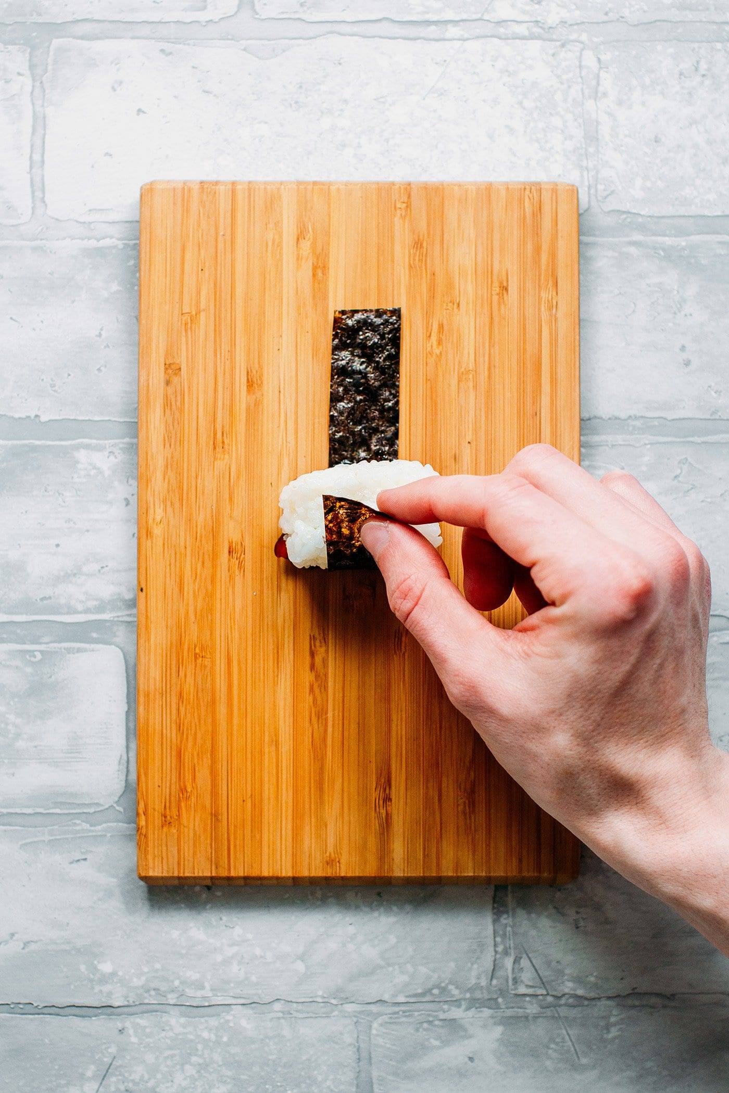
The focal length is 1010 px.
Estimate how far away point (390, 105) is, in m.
0.438
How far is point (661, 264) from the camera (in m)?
0.441
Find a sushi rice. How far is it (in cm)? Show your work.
Position in the image: (349, 487)
Opposite edges: (281, 529), (429, 466)
Size in pixels = sqrt((429 - 281)**2 + (529 - 466)**2) = 161 px
Physical size ~ 6.3 cm
Depth = focal length * physical size / size in pixels = 1010 * 6.3 / 161 = 39.5 cm
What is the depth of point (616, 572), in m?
0.326
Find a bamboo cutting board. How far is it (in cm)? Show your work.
Position in the image: (324, 647)
Opposite edges: (296, 877), (356, 182)
Size in pixels = sqrt((356 - 296)**2 + (877 - 182)**2) = 698 px
Physical size ~ 28.9 cm
Depth = focal length * physical size / size in pixels = 1010 * 28.9 / 698 = 41.8 cm
